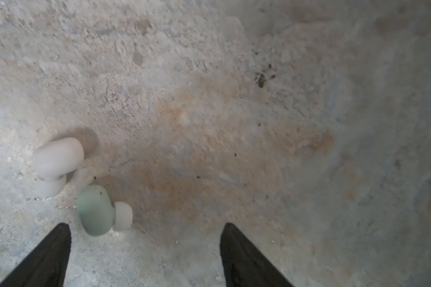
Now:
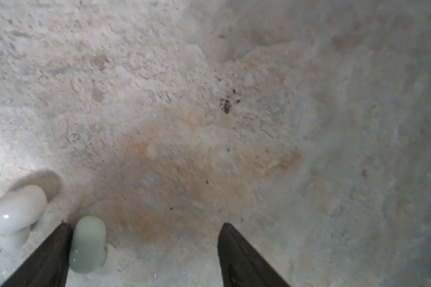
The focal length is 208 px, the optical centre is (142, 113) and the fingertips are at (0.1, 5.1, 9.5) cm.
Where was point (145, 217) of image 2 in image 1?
[172, 183]
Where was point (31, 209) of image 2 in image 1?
[69, 159]
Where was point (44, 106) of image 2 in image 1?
[87, 65]
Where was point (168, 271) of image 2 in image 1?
[190, 239]
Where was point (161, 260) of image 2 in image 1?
[184, 227]
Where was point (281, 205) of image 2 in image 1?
[307, 186]
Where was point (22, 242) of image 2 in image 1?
[57, 192]
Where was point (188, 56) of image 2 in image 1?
[228, 27]
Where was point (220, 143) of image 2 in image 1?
[252, 117]
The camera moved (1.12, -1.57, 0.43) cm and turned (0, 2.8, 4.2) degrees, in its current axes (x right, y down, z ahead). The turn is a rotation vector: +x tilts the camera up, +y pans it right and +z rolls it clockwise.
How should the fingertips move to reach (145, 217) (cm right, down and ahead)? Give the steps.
Same point in image 1: (172, 183)
Lens distortion: small
Without the rotation = (172, 183) rotated by (0, -2.8, -4.2) degrees = (167, 181)
Disparity in y = 181 − 217 = -36 px
Pixels from centre = 181 − 113 = 68 px
Depth = (focal length × move down − pixels from centre × move ahead) / disparity = (208 × (-1.57) − 68 × 0.43) / (-36) = (-326.56 − 29.24) / (-36) = -355.8 / (-36) = 9.9 cm
Right of the camera ≈ 0.1 cm
Down from the camera ≈ 4.6 cm
Offset = (right, down, depth) − fingertips = (0.1, 4.6, 9.9) − (0.1, 5.1, 9.5) = (0.0, -0.5, 0.4) cm
Is that point where the fingertips would close? maybe
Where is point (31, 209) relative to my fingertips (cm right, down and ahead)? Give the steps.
Same point in image 1: (69, 159)
Lens distortion: small
Without the rotation = (69, 159) rotated by (0, -2.8, -4.2) degrees = (61, 166)
Disparity in y = 166 − 209 = -43 px
Pixels from centre = 166 − 113 = 53 px
Depth = (focal length × move down − pixels from centre × move ahead) / disparity = (208 × (-1.57) − 53 × 0.43) / (-43) = (-326.56 − 22.79) / (-43) = -349.35 / (-43) = 8.1 cm
Right of the camera ≈ -4.4 cm
Down from the camera ≈ 3.5 cm
Offset = (right, down, depth) − fingertips = (-4.4, 3.5, 8.1) − (0.1, 5.1, 9.5) = (-4.5, -1.6, -1.4) cm
Is that point where the fingertips would close? no
